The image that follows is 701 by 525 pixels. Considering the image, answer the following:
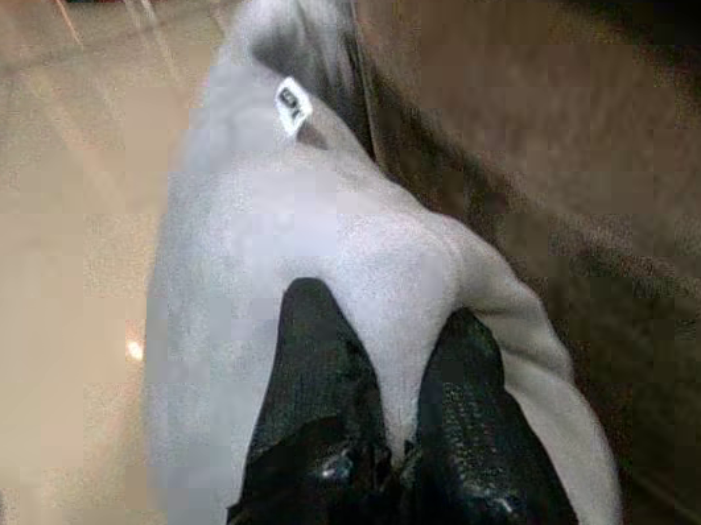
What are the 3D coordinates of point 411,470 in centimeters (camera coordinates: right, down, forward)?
(0.7, 2.5, 6.3)

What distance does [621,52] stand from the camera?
6.95 inches

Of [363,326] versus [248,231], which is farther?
[248,231]

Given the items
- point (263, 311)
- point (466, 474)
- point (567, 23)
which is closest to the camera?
point (466, 474)

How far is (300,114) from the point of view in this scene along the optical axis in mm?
225

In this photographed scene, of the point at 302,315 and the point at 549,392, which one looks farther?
the point at 549,392

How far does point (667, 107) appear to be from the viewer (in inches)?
6.36

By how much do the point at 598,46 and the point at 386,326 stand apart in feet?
0.519

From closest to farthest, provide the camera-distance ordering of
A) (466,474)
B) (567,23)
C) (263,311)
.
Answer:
(466,474) < (263,311) < (567,23)

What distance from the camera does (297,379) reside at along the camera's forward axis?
0.065 m

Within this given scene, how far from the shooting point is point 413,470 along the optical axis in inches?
2.50

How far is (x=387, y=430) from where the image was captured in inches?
2.57

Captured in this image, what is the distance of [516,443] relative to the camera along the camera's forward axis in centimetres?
6.0

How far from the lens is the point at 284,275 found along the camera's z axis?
0.336 feet

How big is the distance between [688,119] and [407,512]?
0.150 meters

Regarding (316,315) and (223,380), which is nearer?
(316,315)

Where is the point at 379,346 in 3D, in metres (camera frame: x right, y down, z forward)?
(0.004, 0.011, 0.069)

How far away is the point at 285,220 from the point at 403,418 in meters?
0.058

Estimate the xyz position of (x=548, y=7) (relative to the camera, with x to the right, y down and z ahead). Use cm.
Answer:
(7.3, -9.4, 20.0)

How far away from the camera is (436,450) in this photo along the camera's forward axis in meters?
0.062

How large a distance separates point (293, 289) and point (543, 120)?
13.6 centimetres

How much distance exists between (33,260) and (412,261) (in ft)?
2.996

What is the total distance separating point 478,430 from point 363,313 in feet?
0.070
